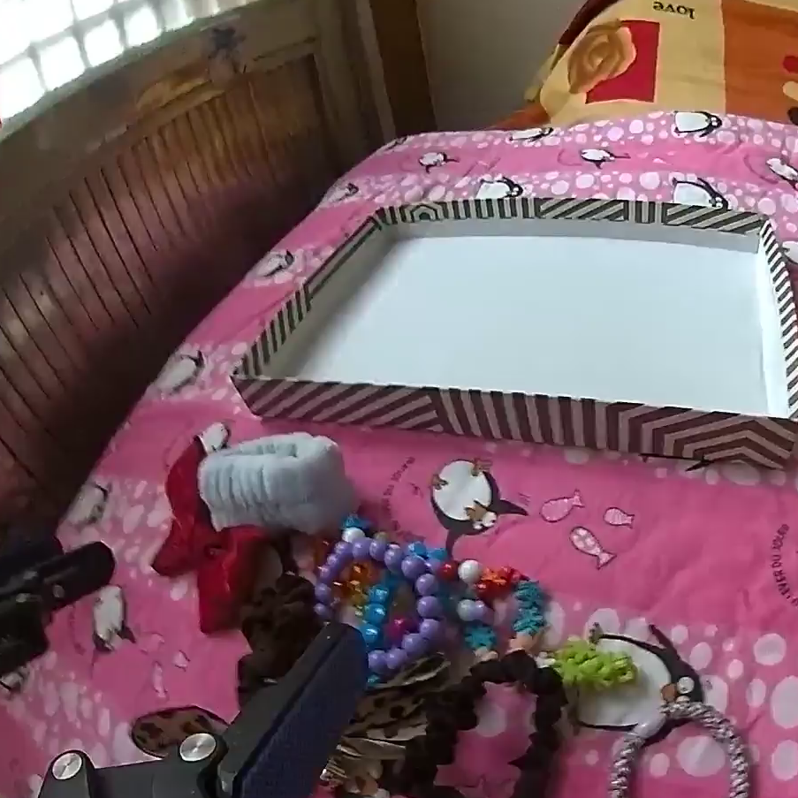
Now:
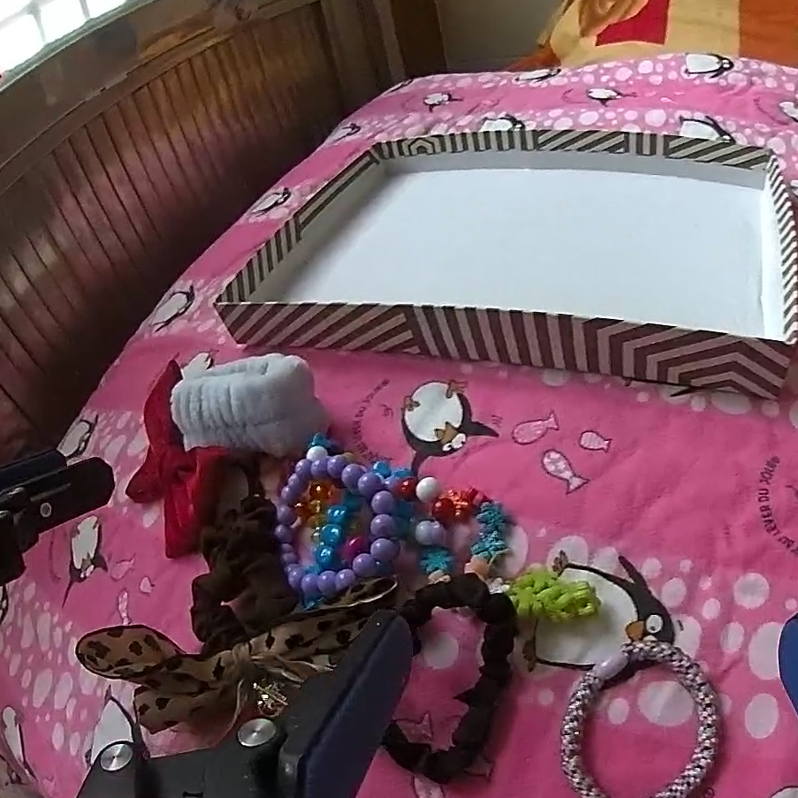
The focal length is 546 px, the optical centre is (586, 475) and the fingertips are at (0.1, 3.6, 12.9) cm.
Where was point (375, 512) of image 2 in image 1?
[420, 594]
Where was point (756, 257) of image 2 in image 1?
[756, 328]
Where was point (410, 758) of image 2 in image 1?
out of view
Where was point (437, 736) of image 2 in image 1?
out of view
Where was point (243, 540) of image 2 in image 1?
[291, 622]
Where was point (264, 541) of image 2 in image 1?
[310, 621]
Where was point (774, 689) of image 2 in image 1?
[796, 735]
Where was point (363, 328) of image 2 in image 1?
[387, 407]
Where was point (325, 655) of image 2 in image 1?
[379, 729]
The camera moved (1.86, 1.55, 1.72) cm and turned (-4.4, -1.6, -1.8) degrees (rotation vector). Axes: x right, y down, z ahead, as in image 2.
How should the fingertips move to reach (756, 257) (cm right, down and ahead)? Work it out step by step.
Match in image 1: (756, 328)
Lens distortion: too large to triangulate
Estimated depth ≈ 30.8 cm
Right of the camera ≈ 10.5 cm
Down from the camera ≈ -13.5 cm
Offset = (right, down, depth) - fingertips = (10.5, -13.5, 30.8) - (0.1, 3.6, 12.9) = (10.4, -17.1, 17.9) cm
If I closed now, would that point be between the fingertips? no
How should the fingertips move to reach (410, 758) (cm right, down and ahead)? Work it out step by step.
Match in image 1: out of view, so can't triangulate
Estimated depth ≈ 15.5 cm
Right of the camera ≈ -5.8 cm
Down from the camera ≈ 9.3 cm
Offset = (right, down, depth) - fingertips = (-5.8, 9.3, 15.5) - (0.1, 3.6, 12.9) = (-5.9, 5.7, 2.6) cm
If I closed now, would that point be between the fingertips? no
